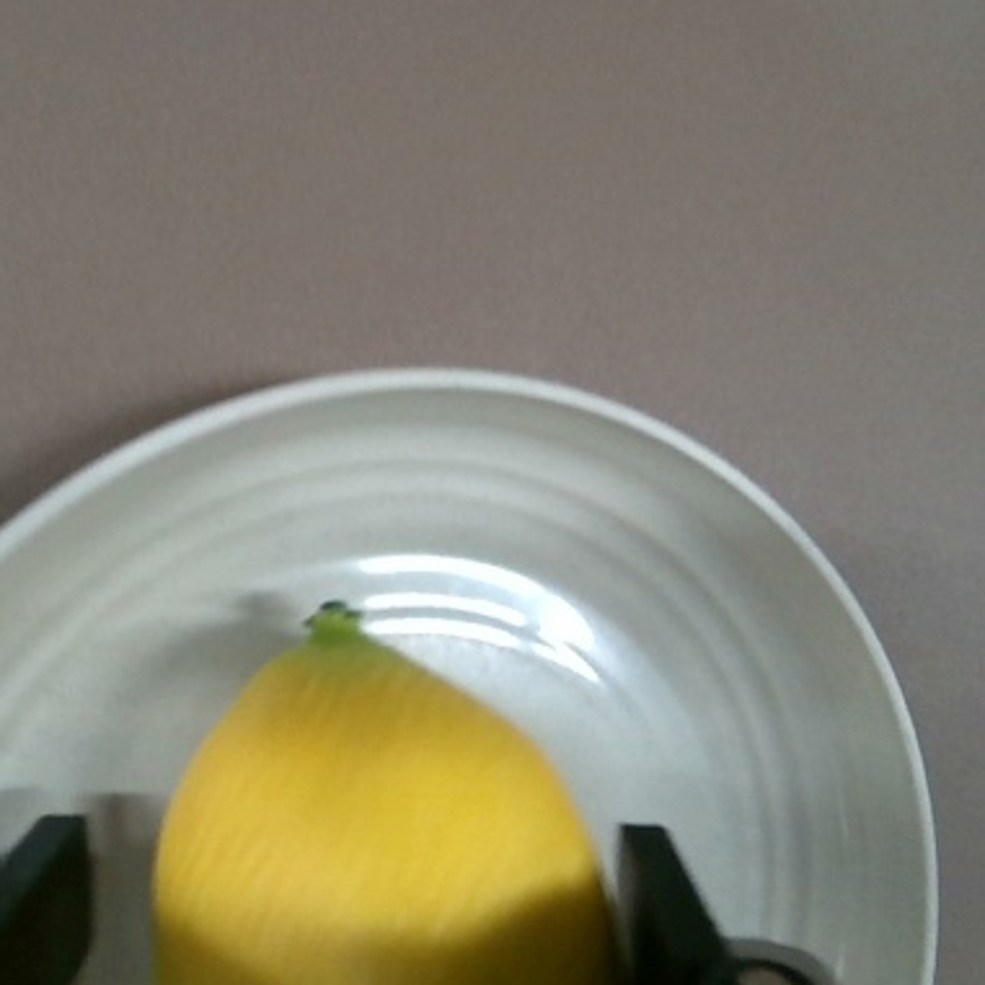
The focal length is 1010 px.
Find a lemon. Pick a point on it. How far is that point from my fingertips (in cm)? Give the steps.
Where the fingertips would meet: pixel (353, 881), depth: about 16.4 cm
Lemon: pixel (381, 880), depth: about 12.7 cm
Forward = object depth - fingertip depth = 12.7 - 16.4 = -3.7 cm
Right of the fingertips: about 0.6 cm
Down from the fingertips: about -1.4 cm
Distance = sqrt(forward^2 + right^2 + down^2) = sqrt((-3.7)^2 + 0.6^2 + (-1.4)^2) = 4.0 cm
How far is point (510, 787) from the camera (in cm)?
13.9
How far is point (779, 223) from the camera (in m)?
0.205
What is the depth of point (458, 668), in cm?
17.3
